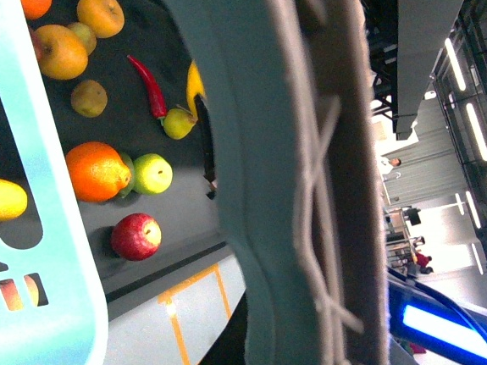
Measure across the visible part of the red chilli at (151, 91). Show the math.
Physical size ≈ 13.1 cm
Opposite edges: (138, 61), (163, 118)
Apparent size = √((163 - 138)² + (118 - 61)²) = 62 px
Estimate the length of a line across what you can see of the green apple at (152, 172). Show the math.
Physical size ≈ 7.5 cm
Opposite edges: (152, 194), (153, 153)
Apparent size = √((153 - 152)² + (194 - 153)²) = 41 px
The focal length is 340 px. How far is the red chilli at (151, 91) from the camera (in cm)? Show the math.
Depth = focal length · physical size / apparent size = 340 · 13.1 / 62 = 71.8 cm
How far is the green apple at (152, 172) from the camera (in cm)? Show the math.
Depth = focal length · physical size / apparent size = 340 · 7.5 / 41 = 62.2 cm
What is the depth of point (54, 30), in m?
0.483
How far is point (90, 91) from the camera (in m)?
0.544
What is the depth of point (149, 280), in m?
0.596
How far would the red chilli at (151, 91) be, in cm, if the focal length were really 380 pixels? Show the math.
Depth = focal length · physical size / apparent size = 380 · 13.1 / 62 = 80.3 cm
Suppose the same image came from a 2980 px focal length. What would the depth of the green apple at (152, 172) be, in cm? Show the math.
Depth = focal length · physical size / apparent size = 2980 · 7.5 / 41 = 545.1 cm
